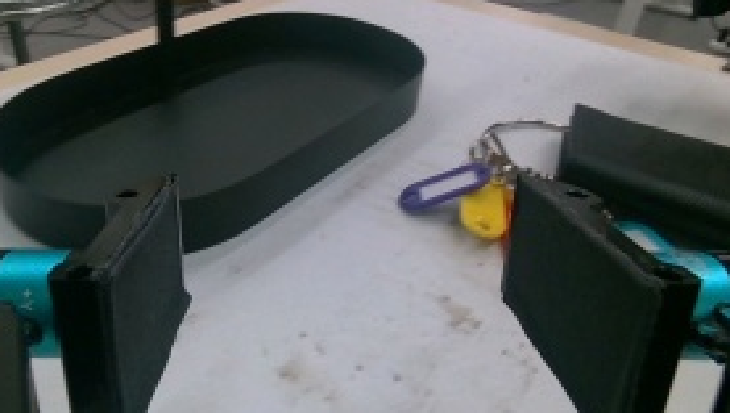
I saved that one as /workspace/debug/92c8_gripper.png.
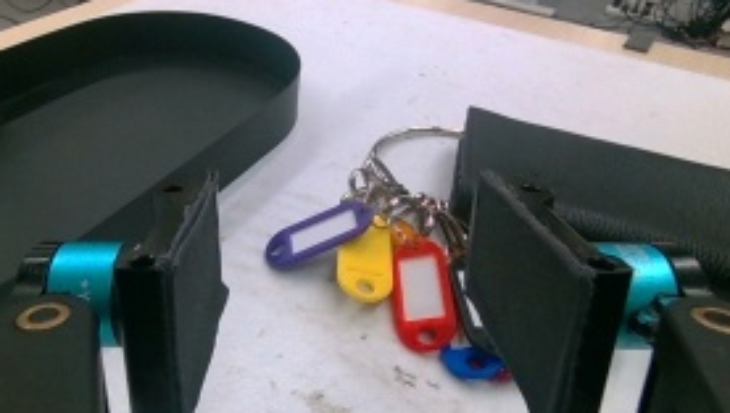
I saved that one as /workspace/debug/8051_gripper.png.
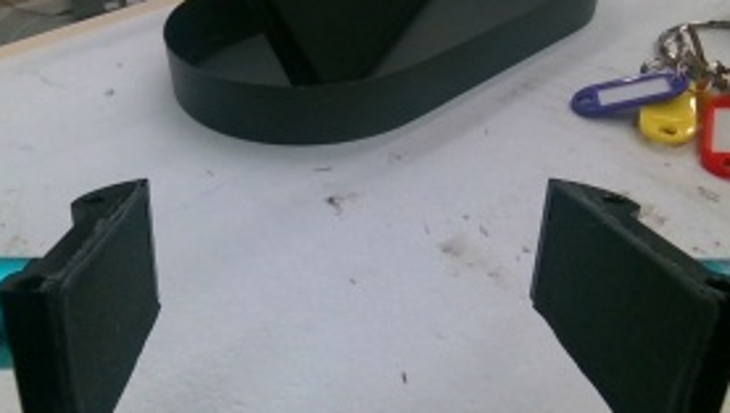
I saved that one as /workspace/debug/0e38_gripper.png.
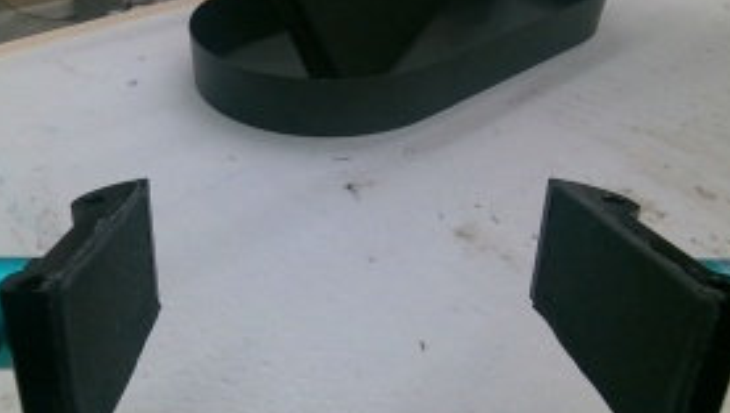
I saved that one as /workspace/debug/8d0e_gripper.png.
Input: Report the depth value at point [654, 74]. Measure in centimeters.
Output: Somewhere near 34.1 cm.
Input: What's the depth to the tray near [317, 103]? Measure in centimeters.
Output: Somewhere near 25.8 cm.
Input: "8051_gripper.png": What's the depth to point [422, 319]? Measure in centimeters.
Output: Looks like 21.0 cm.
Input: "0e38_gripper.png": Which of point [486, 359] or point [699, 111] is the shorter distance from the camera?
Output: The nearer one is point [486, 359].
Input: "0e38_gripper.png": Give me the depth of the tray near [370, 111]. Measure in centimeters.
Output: Estimated at 25.4 cm.
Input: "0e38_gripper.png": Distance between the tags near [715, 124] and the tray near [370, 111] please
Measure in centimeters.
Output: Approximately 14.4 cm.
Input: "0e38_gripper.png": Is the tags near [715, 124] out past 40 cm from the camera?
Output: No.
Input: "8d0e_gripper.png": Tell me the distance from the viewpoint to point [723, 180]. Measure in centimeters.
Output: Its depth is about 25.9 cm.
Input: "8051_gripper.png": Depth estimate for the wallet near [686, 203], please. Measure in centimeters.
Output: 26.4 cm or so.
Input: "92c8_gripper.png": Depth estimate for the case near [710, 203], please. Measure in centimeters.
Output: It's 28.7 cm away.
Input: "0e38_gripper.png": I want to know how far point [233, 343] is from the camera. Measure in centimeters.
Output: 17.2 cm from the camera.
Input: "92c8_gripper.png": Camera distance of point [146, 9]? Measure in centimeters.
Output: 229.4 cm, roughly.
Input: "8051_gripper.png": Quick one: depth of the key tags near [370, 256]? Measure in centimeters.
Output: Maybe 22.4 cm.
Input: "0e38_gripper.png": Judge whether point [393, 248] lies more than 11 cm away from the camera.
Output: Yes.
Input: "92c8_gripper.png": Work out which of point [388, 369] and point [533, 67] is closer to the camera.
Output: Point [388, 369], it seems.
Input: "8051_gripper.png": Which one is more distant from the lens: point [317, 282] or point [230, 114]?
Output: Farther: point [230, 114]
